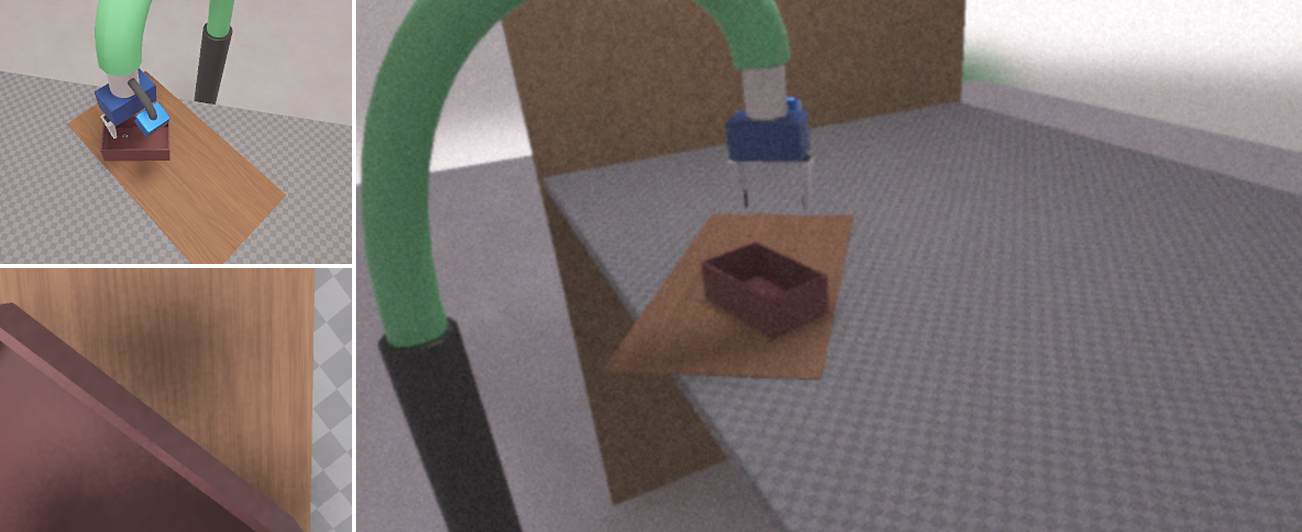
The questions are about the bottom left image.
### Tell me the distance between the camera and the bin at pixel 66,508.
241 mm or so.

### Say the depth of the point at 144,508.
243 mm, roughly.

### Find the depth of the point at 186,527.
The camera is 247 mm from the point at 186,527.

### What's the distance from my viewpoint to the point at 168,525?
That's 246 mm.

